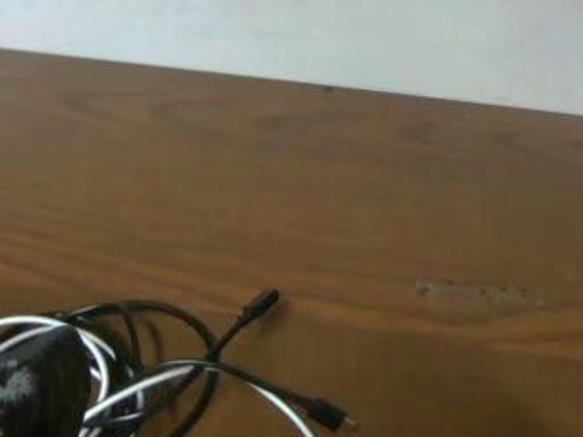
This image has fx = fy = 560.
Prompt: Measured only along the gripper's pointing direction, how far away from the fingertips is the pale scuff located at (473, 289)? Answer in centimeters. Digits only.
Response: 22.3

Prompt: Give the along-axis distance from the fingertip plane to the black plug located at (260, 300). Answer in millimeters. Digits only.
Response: 178

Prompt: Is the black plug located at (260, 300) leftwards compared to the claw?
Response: Yes.

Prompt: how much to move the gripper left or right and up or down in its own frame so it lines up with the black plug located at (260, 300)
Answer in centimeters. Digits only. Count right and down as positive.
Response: (-5.3, 11.3)

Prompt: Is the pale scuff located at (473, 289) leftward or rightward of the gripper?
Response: right

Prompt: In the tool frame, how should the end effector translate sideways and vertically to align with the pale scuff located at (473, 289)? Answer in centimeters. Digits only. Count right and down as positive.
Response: (7.3, 13.7)

